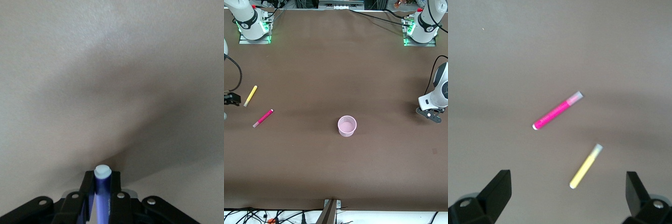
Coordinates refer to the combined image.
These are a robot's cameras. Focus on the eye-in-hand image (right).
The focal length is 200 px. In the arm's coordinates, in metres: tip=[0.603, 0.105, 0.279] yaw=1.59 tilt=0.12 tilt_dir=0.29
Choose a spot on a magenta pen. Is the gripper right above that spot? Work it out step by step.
Magenta pen: pixel (557, 111)
Going straight down, the gripper lands at: (573, 103)
Gap right in the image ≈ -0.035 m
Gap up in the image ≈ -0.017 m
Image right, in the arm's axes = (cos(yaw), sin(yaw)) = (cos(1.59), sin(1.59)) = (-0.019, 1.000)
Image up, in the arm's axes = (-sin(yaw), cos(yaw)) = (-1.000, -0.019)
Move = gap right × image right + gap up × image up = -0.035 × (-0.019, 1.000) + (-0.017) × (-1.000, -0.019) = (0.018, -0.035) m
Target = tip + move = (0.603, 0.105) + (0.018, -0.035) = (0.621, 0.070) m
Length of the move = √(0.018² + (-0.035)²) = 0.039 m
Lined up (within 0.02 m)? 0.039 ≥ 0.02, so no
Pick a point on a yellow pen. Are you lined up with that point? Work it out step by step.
Yellow pen: pixel (585, 165)
Going straight down, the gripper lands at: (573, 103)
Gap right in the image ≈ 0.025 m
Gap up in the image ≈ -0.159 m
Image right, in the arm's axes = (cos(yaw), sin(yaw)) = (cos(1.59), sin(1.59)) = (-0.019, 1.000)
Image up, in the arm's axes = (-sin(yaw), cos(yaw)) = (-1.000, -0.019)
Move = gap right × image right + gap up × image up = 0.025 × (-0.019, 1.000) + (-0.159) × (-1.000, -0.019) = (0.159, 0.028) m
Target = tip + move = (0.603, 0.105) + (0.159, 0.028) = (0.762, 0.133) m
Length of the move = √(0.159² + 0.028²) = 0.161 m
Lined up (within 0.02 m)? 0.161 ≥ 0.02, so no
